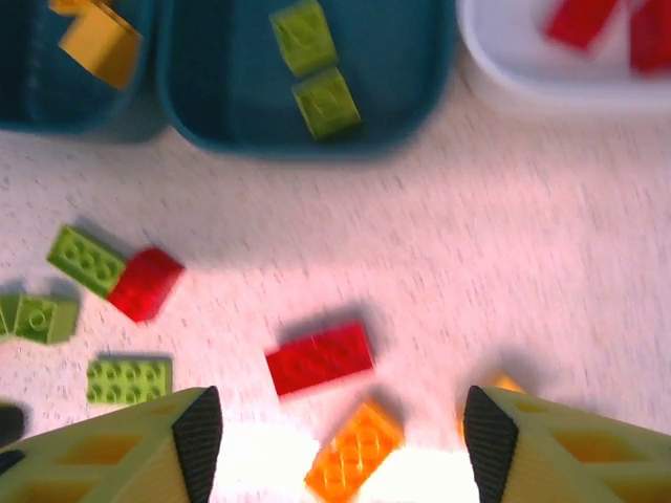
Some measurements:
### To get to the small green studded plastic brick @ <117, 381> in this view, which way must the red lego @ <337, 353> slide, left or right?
left

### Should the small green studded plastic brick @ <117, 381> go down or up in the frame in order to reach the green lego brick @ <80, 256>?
up

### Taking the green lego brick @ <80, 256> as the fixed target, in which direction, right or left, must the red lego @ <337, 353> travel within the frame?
left

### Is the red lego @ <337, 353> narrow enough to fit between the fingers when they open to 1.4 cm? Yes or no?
no

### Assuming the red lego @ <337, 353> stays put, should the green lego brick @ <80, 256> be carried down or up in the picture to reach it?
down

